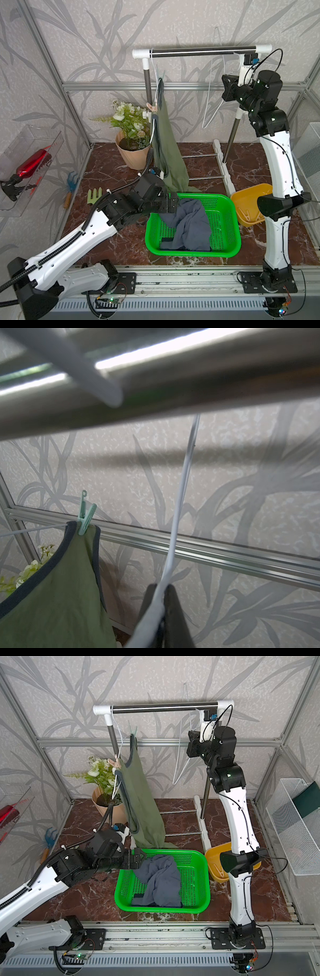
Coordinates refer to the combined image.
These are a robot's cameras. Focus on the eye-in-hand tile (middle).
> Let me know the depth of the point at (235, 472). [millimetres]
Roughly 292mm.
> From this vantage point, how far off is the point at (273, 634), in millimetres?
Roughly 380mm.
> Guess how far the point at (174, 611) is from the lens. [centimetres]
Roughly 7.2cm.
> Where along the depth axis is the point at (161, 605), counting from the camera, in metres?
Roughly 0.075m.
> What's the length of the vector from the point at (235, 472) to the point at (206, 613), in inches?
Roughly 13.9in.
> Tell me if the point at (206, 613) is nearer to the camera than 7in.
No.
